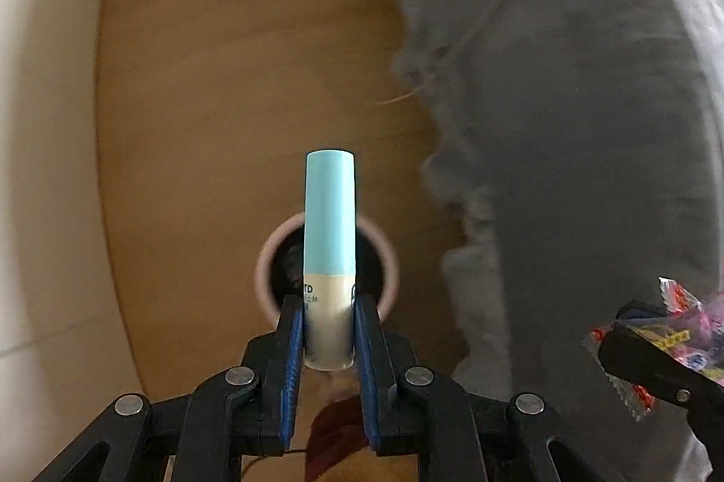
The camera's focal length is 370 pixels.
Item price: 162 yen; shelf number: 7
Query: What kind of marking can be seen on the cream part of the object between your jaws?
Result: Small dark printed lettering
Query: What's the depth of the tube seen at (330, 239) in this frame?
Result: 11.3 cm
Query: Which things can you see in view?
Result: A capped tube, a round bin, a wooden floor, grey fabric and colourful wrappers
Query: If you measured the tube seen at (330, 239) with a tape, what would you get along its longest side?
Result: 7.2 cm
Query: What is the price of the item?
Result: 162 yen
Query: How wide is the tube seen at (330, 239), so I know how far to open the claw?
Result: 1.7 cm
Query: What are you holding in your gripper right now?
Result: You are holding a small tube with a light blue cap and a cream-coloured lower part.
